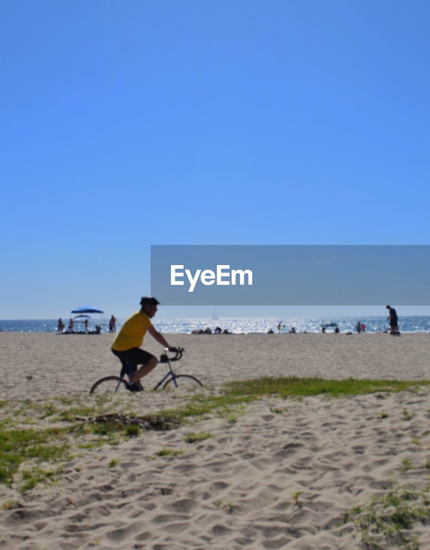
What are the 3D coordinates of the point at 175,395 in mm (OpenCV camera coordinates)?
(-776, 2393, 10469)

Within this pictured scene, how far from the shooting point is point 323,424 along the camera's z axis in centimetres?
707

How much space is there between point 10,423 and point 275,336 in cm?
3136

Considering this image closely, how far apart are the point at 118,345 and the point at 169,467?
4.45 m

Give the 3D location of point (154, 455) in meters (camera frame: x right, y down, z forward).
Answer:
(-0.71, 2.08, 6.10)

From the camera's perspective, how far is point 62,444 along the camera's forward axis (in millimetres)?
6762

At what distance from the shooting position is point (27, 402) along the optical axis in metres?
10.4

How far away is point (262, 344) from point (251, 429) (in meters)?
24.6

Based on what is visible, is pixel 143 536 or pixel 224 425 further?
pixel 224 425

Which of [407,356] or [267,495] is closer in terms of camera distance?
[267,495]

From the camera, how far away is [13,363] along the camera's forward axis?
20719 mm

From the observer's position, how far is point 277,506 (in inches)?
179

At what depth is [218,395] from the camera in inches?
425

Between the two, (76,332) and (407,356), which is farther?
(76,332)

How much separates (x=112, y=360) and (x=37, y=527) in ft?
59.0

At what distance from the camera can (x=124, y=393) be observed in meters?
11.1

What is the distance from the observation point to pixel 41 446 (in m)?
6.62

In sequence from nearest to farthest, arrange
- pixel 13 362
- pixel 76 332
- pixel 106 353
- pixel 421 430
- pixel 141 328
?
pixel 421 430 → pixel 141 328 → pixel 13 362 → pixel 106 353 → pixel 76 332

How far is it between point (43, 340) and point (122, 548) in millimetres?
34412

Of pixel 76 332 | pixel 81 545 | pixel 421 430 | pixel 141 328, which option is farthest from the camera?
pixel 76 332

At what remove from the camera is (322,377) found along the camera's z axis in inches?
635

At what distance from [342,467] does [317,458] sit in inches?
13.7

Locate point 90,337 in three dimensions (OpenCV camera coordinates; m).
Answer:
(-9.69, 4.88, 41.16)
